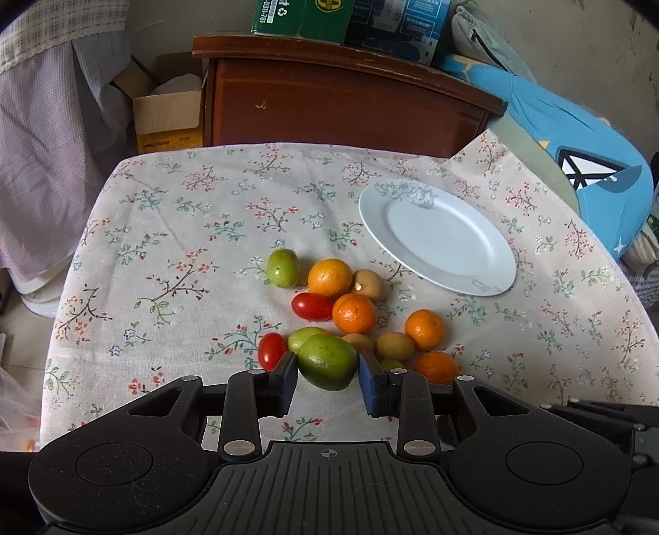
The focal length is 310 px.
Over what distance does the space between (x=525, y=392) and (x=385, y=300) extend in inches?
6.05

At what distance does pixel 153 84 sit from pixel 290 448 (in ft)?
2.589

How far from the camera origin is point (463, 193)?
44.8 cm

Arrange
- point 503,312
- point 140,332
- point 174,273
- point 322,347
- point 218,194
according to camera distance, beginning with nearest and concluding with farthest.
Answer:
point 322,347, point 140,332, point 174,273, point 503,312, point 218,194

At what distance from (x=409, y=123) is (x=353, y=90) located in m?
0.111

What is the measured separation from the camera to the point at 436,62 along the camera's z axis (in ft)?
1.729

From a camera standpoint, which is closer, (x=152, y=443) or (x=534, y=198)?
(x=152, y=443)

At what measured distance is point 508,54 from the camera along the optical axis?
0.397 metres

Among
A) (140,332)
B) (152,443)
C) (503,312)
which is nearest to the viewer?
(152,443)

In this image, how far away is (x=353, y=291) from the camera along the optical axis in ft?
0.795

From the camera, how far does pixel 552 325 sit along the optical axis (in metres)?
0.285

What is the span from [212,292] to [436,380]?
0.177 meters

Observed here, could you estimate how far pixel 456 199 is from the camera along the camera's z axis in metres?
0.399

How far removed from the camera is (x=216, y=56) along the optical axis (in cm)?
27.0

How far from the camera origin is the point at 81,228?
405mm

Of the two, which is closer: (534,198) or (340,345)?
(340,345)

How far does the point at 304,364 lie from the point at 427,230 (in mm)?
252

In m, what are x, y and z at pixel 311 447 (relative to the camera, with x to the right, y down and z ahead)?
(-0.004, 0.036, 0.061)

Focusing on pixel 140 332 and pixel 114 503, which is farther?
pixel 140 332

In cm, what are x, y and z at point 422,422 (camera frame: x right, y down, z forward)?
(2.4, 3.6, 7.1)

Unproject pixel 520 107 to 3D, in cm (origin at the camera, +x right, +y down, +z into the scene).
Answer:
(31.2, -29.1, 37.2)

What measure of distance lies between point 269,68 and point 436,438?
406mm

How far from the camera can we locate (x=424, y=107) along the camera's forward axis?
40.0 centimetres
